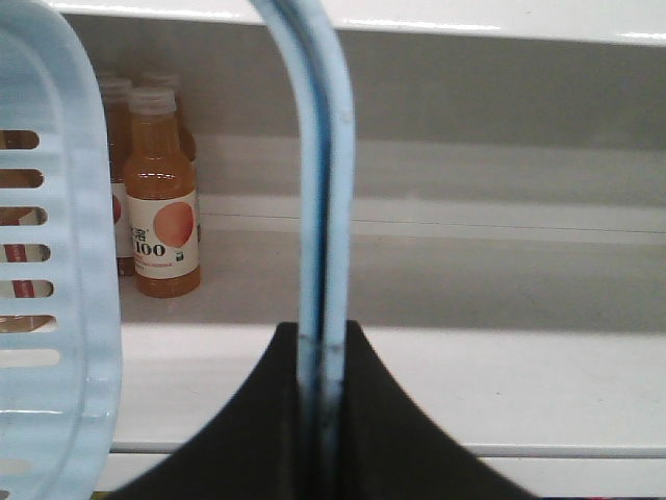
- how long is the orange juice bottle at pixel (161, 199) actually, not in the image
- I'd put the orange juice bottle at pixel (161, 199) at 21 cm.
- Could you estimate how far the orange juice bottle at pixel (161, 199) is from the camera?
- The orange juice bottle at pixel (161, 199) sits about 49 cm away.
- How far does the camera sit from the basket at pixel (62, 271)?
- 25 cm.
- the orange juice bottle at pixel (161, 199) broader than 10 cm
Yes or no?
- no
